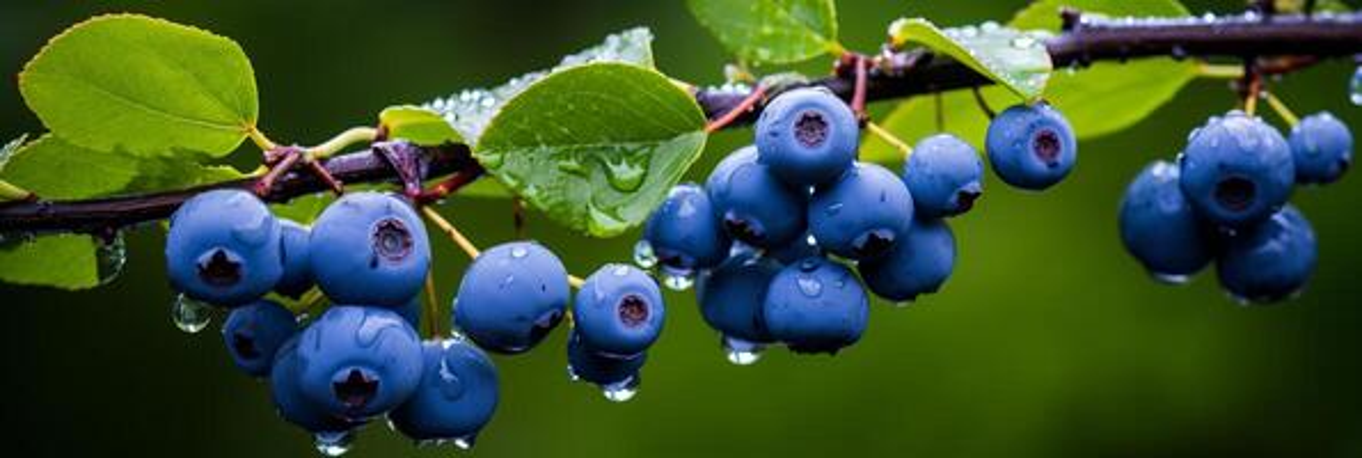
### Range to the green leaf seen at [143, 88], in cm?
~29.6 centimeters

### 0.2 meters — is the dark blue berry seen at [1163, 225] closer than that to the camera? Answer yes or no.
No

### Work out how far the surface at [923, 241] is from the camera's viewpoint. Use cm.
~30.3 centimeters

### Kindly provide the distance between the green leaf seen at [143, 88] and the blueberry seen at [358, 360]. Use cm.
~4.1 centimeters

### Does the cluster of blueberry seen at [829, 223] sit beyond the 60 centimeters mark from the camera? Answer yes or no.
No

